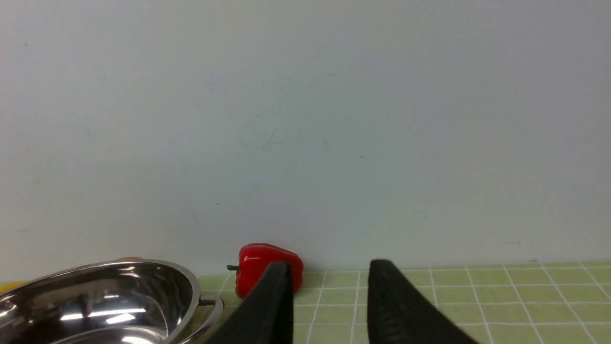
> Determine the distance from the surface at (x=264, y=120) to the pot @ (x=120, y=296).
11.2 inches
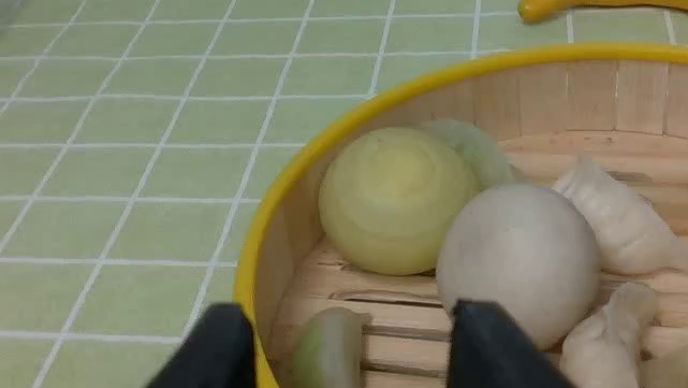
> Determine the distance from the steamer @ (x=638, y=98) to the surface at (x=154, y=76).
9.7 inches
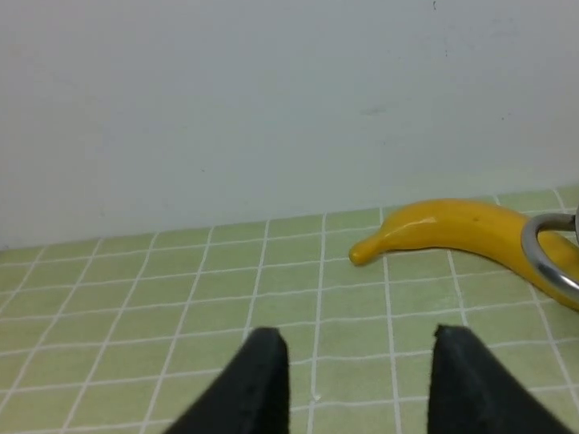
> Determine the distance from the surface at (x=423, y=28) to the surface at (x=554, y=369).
10.4 inches
